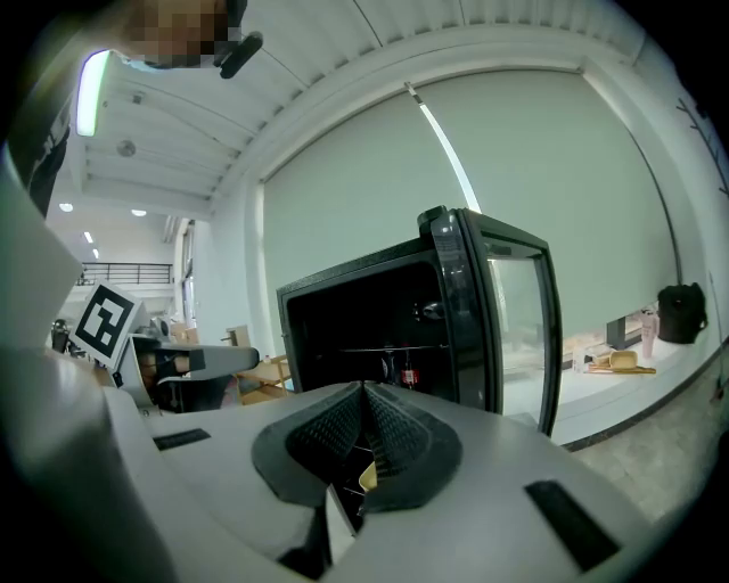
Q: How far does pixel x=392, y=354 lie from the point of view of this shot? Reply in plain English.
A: Estimated at 525 mm.
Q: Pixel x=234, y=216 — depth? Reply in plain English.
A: 1555 mm.
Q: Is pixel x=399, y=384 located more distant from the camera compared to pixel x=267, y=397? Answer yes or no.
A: No
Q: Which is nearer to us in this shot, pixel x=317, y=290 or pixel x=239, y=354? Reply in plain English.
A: Should be pixel x=239, y=354.
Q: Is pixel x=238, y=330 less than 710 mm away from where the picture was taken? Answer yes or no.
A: No
